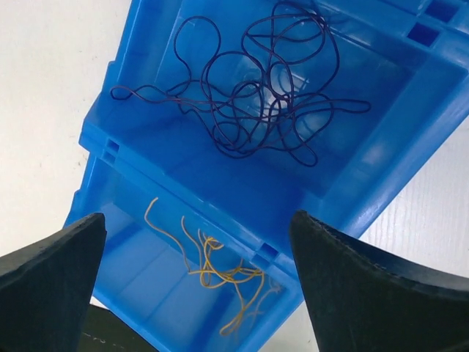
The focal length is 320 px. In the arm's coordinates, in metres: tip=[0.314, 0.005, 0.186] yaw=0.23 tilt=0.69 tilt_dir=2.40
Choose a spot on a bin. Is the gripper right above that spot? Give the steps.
Bin: at (130, 157)
Spot straight below the gripper: (275, 145)
Gap right in the picture ≈ -0.086 m
Gap up in the picture ≈ 0.004 m
Picture right, in the arm's axes = (cos(yaw), sin(yaw)) = (cos(0.23), sin(0.23)) = (0.974, 0.228)
Picture up, in the arm's axes = (-sin(yaw), cos(yaw)) = (-0.228, 0.974)
Move = gap right · picture right + gap up · picture up = -0.086 · (0.974, 0.228) + 0.004 · (-0.228, 0.974) = (-0.085, -0.016) m
New position = tip + move = (0.314, 0.005) + (-0.085, -0.016) = (0.229, -0.011) m
Distance to move = √((-0.085)² + (-0.016)²) = 0.086 m
Lined up (within 0.02 m)? 0.086 ≥ 0.02, so no
